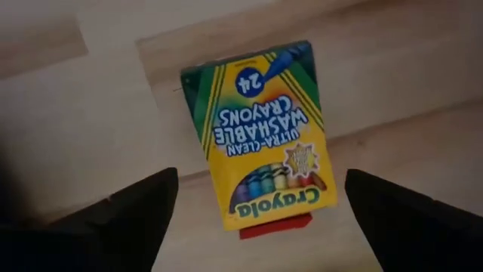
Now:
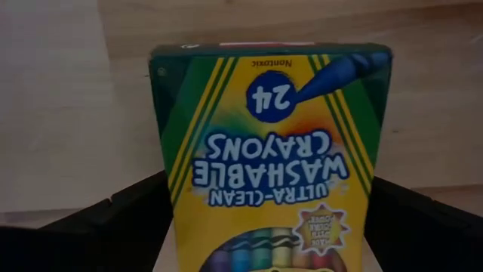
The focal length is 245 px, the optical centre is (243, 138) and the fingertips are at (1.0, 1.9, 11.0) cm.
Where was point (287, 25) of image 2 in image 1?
[249, 42]
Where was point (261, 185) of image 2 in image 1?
[256, 137]
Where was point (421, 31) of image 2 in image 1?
[332, 27]
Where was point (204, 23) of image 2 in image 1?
[202, 52]
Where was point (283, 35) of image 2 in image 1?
[249, 47]
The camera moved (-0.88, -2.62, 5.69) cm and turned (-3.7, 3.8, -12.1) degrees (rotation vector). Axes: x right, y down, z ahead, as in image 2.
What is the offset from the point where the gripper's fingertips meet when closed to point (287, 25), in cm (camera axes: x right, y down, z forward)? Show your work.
Same point in image 1: (249, 42)
Lens distortion: small
With the camera's turn undone = (249, 42) rotated by (3.7, -3.8, 12.1) degrees = (255, 25)
Parallax in x = 255 − 287 = -32 px
Pixels from centre = 255 − 243 = 12 px
Depth = (focal length × move right − pixels from centre × move ahead) ÷ parallax = (245 × (-0.88) − 12 × 5.69) ÷ (-32) = (-215.6 − 68.28) ÷ (-32) = -283.88 ÷ (-32) = 8.9 cm
Right of the camera = (x − centre x) × depth ÷ focal length = (287 − 243) × 8.9 ÷ 245 = 1.6 cm
Down from the camera = (y − centre y) × depth ÷ focal length = (25 − 138) × 8.9 ÷ 245 = -4.1 cm
Offset = (right, down, depth) − fingertips = (1.6, -4.1, 8.9) − (1.0, 1.9, 11.0) = (0.6, -6.0, -2.1) cm
Is that point where the fingertips would close? no
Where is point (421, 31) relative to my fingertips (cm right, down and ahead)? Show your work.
Same point in image 1: (332, 27)
Lens distortion: small
With the camera's turn undone = (332, 27) rotated by (3.7, -3.8, 12.1) degrees = (339, 30)
Parallax in x = 339 − 421 = -82 px
Pixels from centre = 339 − 243 = 96 px
Depth = (focal length × move right − pixels from centre × move ahead) ÷ parallax = (245 × (-0.88) − 96 × 5.69) ÷ (-82) = (-215.6 − 546.24) ÷ (-82) = -761.84 ÷ (-82) = 9.3 cm
Right of the camera ≈ 6.9 cm
Down from the camera ≈ -4.1 cm
Offset = (right, down, depth) − fingertips = (6.9, -4.1, 9.3) − (1.0, 1.9, 11.0) = (5.9, -6.0, -1.7) cm
Is that point where the fingertips would close? no
